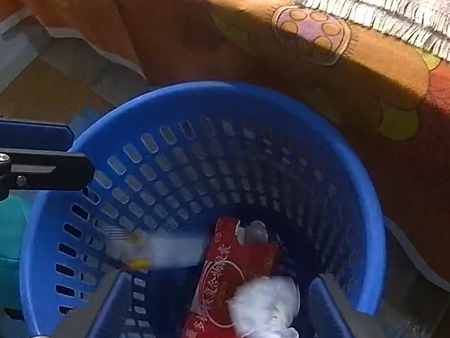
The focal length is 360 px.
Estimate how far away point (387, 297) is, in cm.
39.0
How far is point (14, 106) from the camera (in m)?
0.75
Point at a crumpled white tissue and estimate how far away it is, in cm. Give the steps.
Pixel: (267, 314)
Edges: (231, 322), (293, 322)
Apparent size = 293 − 231 = 62 px
Physical size ≈ 6.3 cm
Distance from the camera = focal length × physical size ÷ apparent size = 360 × 6.3 ÷ 62 = 36.6 cm
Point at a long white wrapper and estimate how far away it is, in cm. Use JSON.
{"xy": [155, 250], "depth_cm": 36.9}
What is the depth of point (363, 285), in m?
0.18
